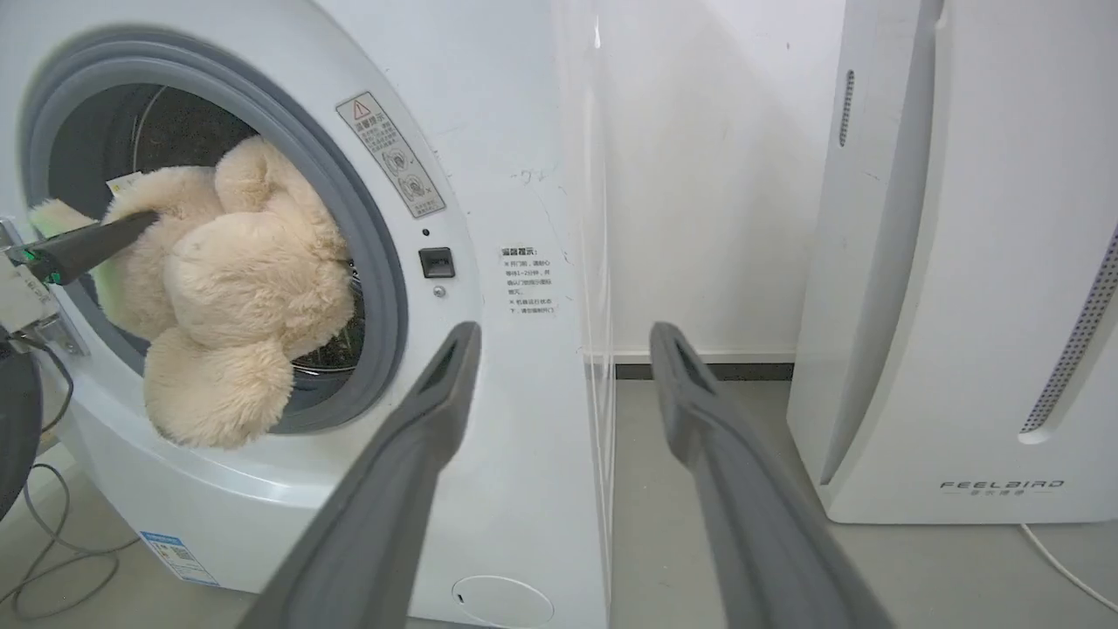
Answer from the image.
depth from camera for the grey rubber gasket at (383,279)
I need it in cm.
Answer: 31.1
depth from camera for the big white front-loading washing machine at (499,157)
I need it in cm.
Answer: 24.2
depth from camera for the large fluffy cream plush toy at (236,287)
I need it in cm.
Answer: 26.7
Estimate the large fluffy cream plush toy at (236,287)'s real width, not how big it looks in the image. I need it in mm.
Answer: 171
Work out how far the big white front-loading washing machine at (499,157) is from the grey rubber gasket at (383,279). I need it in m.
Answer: 0.132
